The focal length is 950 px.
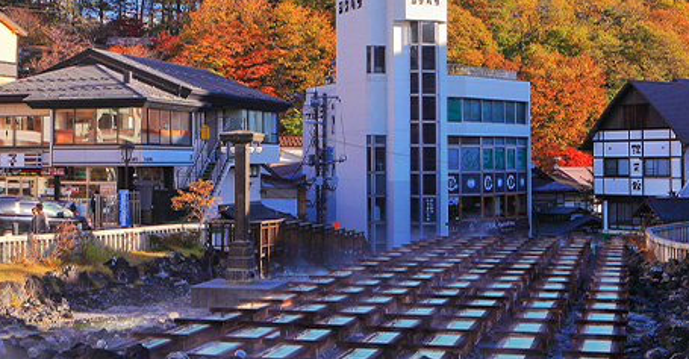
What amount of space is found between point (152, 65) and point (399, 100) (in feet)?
38.4

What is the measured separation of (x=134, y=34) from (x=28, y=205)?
3619cm

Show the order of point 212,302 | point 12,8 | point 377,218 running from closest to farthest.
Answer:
1. point 212,302
2. point 377,218
3. point 12,8

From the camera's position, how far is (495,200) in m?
56.3

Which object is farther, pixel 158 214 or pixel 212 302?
pixel 158 214

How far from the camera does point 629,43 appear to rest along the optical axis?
63786 millimetres

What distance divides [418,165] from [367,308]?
78.9 ft

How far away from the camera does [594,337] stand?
18.7 meters

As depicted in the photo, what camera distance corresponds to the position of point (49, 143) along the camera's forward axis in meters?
37.4

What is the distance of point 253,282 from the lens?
22.7 meters

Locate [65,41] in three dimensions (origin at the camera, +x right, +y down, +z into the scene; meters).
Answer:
(-16.35, -8.06, 54.22)

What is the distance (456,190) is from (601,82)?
1509 cm

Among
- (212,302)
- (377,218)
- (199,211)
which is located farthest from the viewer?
(377,218)

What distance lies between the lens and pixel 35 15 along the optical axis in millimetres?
57027

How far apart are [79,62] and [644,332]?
25.2 m

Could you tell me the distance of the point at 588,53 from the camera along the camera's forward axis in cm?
6229

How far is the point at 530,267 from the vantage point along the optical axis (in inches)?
1152

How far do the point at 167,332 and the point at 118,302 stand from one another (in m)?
6.29

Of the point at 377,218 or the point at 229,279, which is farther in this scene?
the point at 377,218

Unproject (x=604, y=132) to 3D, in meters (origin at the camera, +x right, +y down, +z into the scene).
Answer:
(15.04, -2.82, 57.53)

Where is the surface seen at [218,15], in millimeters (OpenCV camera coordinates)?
(-6675, -8694, 49843)

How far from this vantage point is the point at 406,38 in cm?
4439

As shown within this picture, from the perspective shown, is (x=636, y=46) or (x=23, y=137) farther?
(x=636, y=46)
